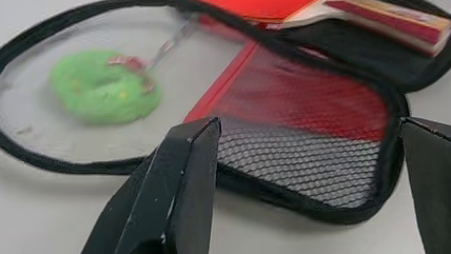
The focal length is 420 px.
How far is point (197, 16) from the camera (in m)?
0.353
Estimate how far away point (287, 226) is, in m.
0.201
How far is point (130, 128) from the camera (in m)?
0.251
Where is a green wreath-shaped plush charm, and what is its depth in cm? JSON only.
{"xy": [102, 85], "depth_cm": 27.2}
